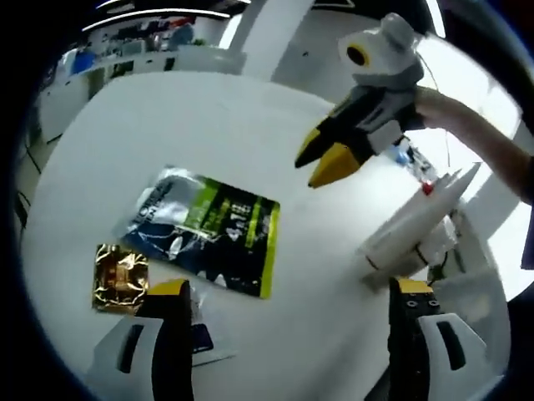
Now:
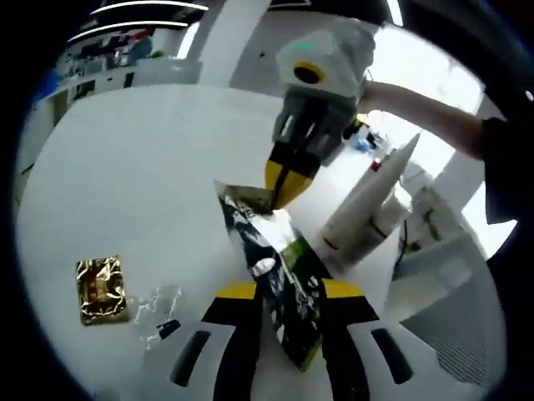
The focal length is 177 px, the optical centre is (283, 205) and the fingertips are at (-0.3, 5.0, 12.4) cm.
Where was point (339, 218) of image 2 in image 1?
[385, 239]
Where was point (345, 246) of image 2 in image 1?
[386, 267]
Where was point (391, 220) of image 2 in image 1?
[436, 248]
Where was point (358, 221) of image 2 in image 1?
[404, 245]
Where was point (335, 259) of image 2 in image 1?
[372, 279]
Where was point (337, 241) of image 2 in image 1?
[380, 261]
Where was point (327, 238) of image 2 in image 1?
[370, 258]
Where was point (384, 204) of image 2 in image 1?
[433, 231]
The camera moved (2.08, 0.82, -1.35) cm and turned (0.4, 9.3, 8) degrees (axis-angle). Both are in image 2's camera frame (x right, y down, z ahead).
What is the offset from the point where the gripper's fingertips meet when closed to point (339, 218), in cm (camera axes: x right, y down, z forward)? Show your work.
Same point in image 1: (385, 239)
Lens distortion: too large to triangulate
Estimated depth ≈ 18.5 cm
Right of the camera ≈ 6.0 cm
Down from the camera ≈ 1.4 cm
From the fingertips = (right, down, depth) - fingertips = (6.0, 1.4, 18.5) - (-0.3, 5.0, 12.4) = (6.3, -3.6, 6.1) cm
Between the fingers? no
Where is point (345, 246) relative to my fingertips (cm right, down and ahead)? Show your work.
Same point in image 1: (386, 267)
Lens distortion: too large to triangulate
Estimated depth ≈ 18.9 cm
Right of the camera ≈ 7.0 cm
Down from the camera ≈ 4.6 cm
From the fingertips = (right, down, depth) - fingertips = (7.0, 4.6, 18.9) - (-0.3, 5.0, 12.4) = (7.3, -0.4, 6.5) cm
Between the fingers? no
